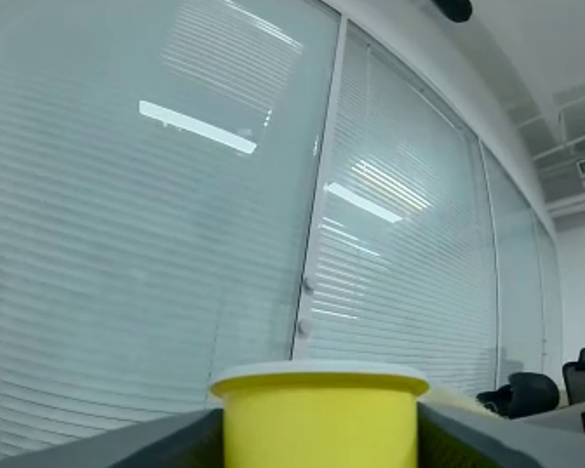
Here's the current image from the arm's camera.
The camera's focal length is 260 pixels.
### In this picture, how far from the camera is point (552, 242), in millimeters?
1982 millimeters

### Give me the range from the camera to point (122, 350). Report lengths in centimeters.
35.8 centimeters

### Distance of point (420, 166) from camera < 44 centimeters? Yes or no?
no

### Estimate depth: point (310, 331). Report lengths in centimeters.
51.4 centimeters

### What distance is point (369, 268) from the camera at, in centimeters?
63.9 centimeters

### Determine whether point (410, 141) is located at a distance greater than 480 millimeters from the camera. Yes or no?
yes

